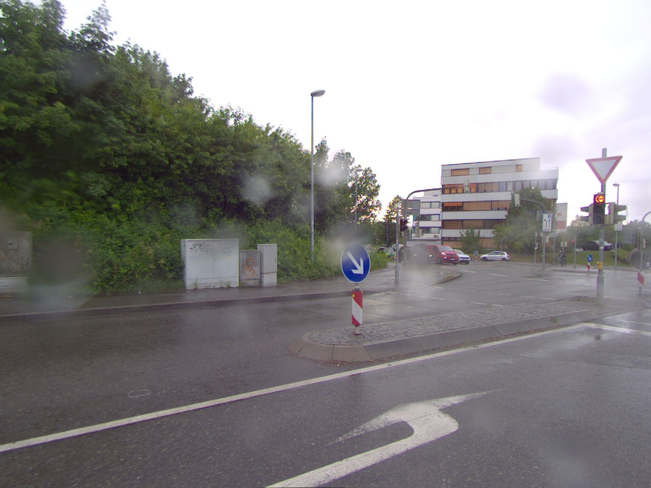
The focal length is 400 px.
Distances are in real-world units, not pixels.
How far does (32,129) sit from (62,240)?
139 inches

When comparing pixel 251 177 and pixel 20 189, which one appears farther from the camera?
pixel 251 177

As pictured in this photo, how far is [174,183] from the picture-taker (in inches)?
608

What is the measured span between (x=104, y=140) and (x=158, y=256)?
4249mm

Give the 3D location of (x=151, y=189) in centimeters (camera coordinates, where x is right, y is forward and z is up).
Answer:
(-653, 1478, 197)

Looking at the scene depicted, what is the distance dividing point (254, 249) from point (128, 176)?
17.8 ft

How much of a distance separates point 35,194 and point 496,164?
73069 mm

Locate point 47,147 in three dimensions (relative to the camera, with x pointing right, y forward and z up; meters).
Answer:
(-8.76, 12.25, 2.93)

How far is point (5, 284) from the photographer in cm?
987

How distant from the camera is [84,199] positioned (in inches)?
494

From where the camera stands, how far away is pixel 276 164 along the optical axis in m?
24.7

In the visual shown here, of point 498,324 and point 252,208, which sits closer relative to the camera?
point 498,324

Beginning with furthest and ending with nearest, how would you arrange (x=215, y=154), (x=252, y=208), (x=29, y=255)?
(x=252, y=208) > (x=215, y=154) > (x=29, y=255)

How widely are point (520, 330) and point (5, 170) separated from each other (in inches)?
564

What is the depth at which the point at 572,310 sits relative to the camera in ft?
29.7

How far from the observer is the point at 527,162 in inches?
2774

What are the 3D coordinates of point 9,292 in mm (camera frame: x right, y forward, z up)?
(-8106, 9893, -1195)

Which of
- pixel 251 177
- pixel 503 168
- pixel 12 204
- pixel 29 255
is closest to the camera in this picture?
pixel 29 255

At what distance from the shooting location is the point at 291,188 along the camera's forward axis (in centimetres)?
2095

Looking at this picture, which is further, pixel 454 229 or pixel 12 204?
pixel 454 229

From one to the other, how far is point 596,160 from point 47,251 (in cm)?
1532

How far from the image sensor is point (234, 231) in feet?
52.4

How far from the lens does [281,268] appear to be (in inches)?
615
